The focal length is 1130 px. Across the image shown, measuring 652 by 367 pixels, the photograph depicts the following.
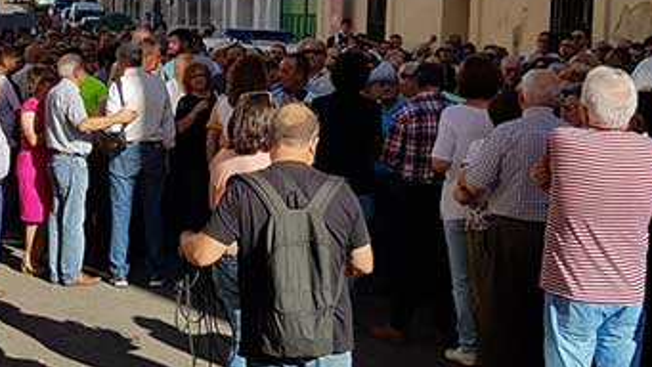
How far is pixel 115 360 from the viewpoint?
703 cm

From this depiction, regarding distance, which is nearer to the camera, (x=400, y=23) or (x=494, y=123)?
(x=494, y=123)

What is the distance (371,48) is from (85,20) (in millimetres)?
25558

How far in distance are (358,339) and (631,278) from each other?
3.02 m

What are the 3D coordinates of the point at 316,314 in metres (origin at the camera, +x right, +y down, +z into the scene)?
(-0.04, 0.50, 4.42)

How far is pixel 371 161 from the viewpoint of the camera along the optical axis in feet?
26.5

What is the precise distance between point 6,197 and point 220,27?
72.0ft

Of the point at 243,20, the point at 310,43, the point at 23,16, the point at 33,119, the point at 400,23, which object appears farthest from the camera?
the point at 23,16

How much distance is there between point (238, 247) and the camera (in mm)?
4577

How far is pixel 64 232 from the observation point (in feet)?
28.7

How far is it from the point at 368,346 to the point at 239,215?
328 centimetres

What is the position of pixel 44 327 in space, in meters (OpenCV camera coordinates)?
(-1.91, 0.99, 7.62)

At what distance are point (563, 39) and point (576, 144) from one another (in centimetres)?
882

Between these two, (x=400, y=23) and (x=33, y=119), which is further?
(x=400, y=23)

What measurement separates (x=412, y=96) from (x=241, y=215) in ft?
13.2

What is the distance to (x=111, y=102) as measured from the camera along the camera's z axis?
8626mm

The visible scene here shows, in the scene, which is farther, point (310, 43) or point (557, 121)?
point (310, 43)

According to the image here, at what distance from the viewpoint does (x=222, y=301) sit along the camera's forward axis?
5849 mm

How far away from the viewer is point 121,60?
28.6 ft

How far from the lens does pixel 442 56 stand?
11.5 meters

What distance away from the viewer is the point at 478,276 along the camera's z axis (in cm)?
663

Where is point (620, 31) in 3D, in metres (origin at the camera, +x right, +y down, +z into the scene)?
(3.10, -1.63, 12.52)

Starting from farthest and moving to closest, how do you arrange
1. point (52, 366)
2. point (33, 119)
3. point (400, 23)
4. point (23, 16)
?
point (23, 16) → point (400, 23) → point (33, 119) → point (52, 366)
